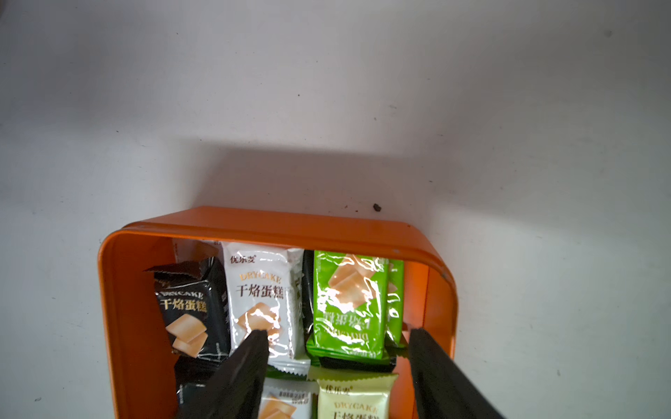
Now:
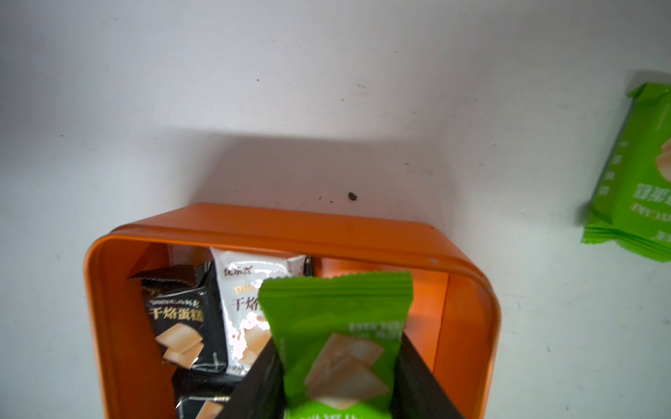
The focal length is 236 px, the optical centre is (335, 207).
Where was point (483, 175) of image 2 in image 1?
[504, 198]
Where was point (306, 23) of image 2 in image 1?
[348, 47]
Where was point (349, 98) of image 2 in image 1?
[382, 117]
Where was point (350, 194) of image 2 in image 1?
[375, 205]
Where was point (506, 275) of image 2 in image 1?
[521, 296]
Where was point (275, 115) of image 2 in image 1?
[312, 127]
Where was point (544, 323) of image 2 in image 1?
[556, 347]
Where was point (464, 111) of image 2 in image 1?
[490, 137]
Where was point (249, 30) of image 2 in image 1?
[295, 50]
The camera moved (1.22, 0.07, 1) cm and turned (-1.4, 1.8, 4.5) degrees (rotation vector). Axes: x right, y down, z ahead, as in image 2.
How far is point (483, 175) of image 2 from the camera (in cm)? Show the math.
Match in image 1: (504, 198)
Lens distortion: small
Without the rotation = (504, 198) rotated by (1.4, -1.8, -4.5) degrees = (492, 180)
Disparity in x = 492 - 483 = 9 px, too small to triangulate
Depth by eye ≈ 13.8 cm
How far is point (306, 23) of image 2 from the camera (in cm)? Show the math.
Match in image 1: (348, 47)
Lens distortion: small, but non-square pixels can throw off triangulation
Depth by eye ≈ 13.1 cm
